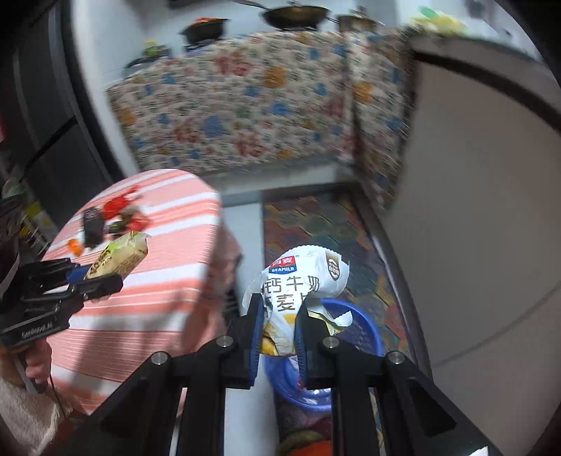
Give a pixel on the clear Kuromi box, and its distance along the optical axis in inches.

I don't see a clear Kuromi box.

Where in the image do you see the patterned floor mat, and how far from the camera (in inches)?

316,228, 37.3 inches

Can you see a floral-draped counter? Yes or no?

yes

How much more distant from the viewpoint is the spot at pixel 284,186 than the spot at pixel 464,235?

My estimate is 26.5 inches.

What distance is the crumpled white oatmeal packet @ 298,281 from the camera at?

Roughly 4.8 inches from the viewpoint.

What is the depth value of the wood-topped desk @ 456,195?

I can't spot any wood-topped desk.

